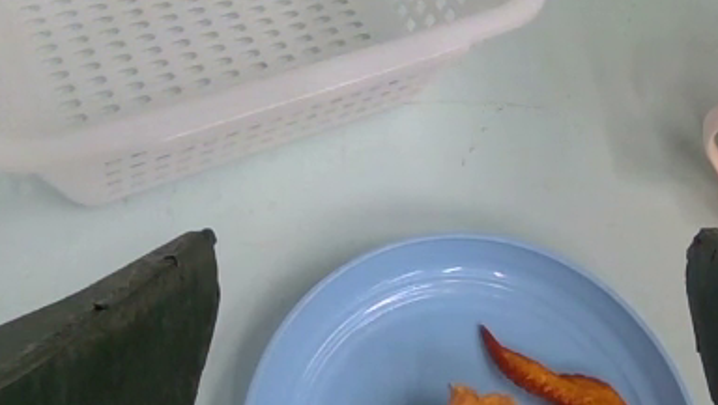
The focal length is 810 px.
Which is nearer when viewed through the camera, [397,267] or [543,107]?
[397,267]

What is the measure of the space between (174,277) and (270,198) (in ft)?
0.90

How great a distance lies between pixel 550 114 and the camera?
0.46 meters

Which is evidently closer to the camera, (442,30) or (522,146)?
(442,30)

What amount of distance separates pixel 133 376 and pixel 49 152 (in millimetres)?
193

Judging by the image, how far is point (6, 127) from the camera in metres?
0.36

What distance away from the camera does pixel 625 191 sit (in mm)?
439

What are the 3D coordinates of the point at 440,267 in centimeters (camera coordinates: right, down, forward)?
(4.0, 3.1, 38.4)

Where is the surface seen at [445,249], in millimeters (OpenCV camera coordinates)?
(42, 22, 381)

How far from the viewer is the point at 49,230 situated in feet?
1.26

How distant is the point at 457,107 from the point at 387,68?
0.424 ft

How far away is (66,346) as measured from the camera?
0.10 m

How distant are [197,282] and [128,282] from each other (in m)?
0.02

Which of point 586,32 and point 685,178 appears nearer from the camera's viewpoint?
point 685,178

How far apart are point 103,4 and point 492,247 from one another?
0.818 feet

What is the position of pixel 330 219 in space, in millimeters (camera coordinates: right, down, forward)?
(-13, 8, 406)

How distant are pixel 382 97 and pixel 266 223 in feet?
0.28

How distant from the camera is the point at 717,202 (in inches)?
17.49

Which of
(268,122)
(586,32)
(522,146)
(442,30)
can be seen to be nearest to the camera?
(442,30)

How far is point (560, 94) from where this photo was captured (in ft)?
1.53

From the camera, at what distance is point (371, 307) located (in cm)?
37.4

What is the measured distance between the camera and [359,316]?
37.1cm

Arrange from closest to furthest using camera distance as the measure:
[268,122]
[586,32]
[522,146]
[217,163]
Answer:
[268,122]
[217,163]
[522,146]
[586,32]
